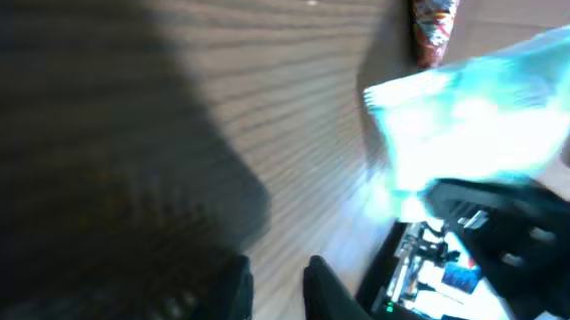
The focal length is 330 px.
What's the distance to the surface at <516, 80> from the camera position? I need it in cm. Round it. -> about 14 centimeters
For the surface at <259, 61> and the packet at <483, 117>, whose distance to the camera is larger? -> the packet at <483, 117>
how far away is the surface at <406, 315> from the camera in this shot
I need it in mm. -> about 401 millimeters
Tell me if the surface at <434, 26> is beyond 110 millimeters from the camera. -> yes
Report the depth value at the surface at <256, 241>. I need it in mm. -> about 105 millimeters
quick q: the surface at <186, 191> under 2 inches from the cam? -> no
